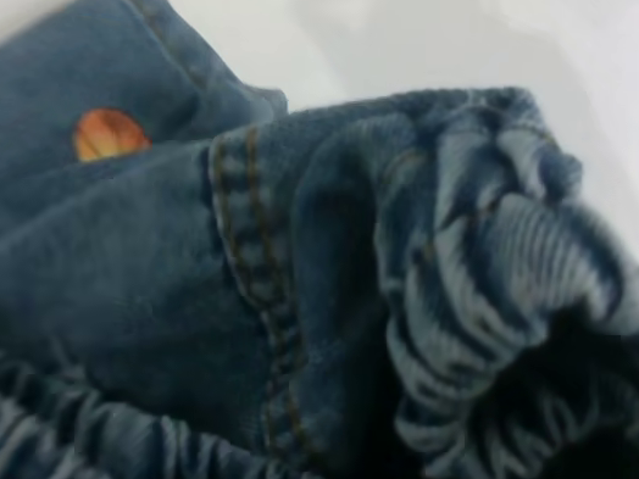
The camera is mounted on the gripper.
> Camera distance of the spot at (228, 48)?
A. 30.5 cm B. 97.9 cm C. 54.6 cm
A
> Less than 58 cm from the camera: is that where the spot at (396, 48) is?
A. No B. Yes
B
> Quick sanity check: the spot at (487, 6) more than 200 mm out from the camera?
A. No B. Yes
B
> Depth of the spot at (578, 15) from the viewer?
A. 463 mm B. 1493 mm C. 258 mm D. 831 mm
A
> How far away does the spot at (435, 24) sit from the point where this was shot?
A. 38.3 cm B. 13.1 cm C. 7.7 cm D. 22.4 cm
A
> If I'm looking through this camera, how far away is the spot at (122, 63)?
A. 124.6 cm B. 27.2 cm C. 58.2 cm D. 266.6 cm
B
